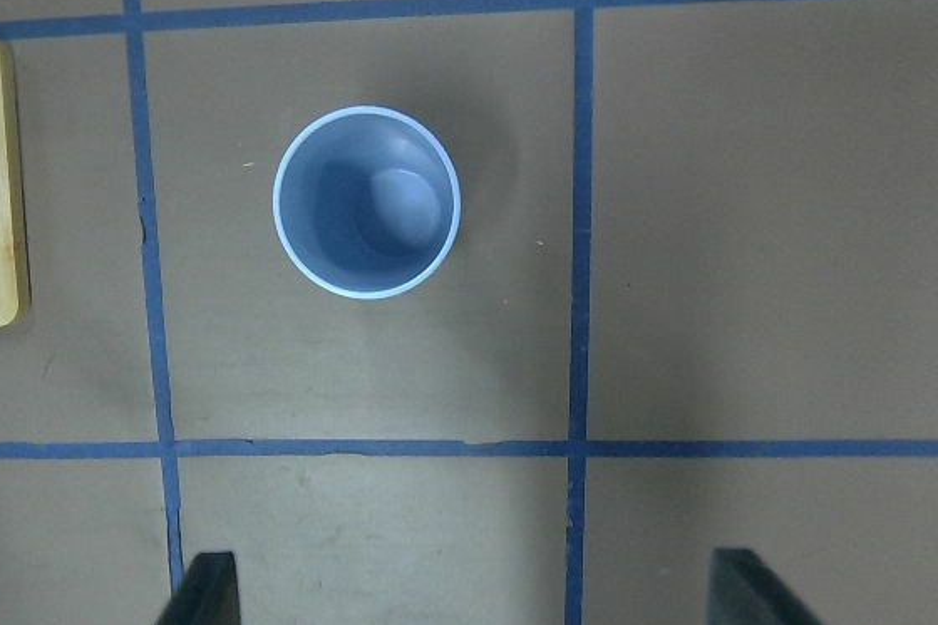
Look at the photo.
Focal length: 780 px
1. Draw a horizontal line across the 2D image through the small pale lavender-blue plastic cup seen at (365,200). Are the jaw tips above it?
No.
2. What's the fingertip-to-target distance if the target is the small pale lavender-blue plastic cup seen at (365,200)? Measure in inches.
11.8in.
